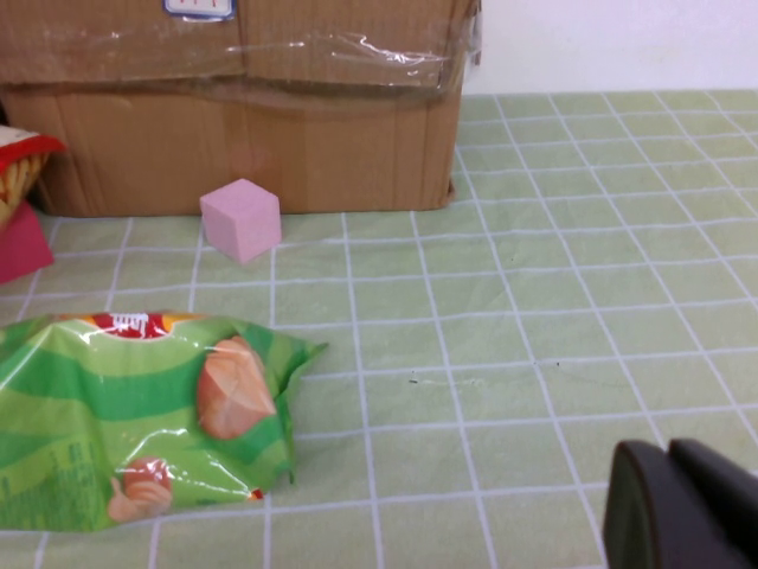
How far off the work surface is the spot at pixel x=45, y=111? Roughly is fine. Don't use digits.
Eight centimetres
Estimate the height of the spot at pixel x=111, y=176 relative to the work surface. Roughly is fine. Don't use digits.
Three centimetres
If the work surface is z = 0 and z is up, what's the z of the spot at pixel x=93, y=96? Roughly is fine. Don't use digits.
Nine centimetres
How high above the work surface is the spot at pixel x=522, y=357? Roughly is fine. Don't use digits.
Zero centimetres
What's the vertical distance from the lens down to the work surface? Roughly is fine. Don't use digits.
Thirty centimetres
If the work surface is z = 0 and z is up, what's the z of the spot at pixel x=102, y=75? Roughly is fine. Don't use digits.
Eleven centimetres
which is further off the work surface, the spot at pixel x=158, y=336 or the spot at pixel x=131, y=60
The spot at pixel x=131, y=60
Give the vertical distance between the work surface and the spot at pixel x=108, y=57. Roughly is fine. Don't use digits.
Twelve centimetres
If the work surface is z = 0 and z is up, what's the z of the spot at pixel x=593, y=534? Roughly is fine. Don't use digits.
Zero centimetres
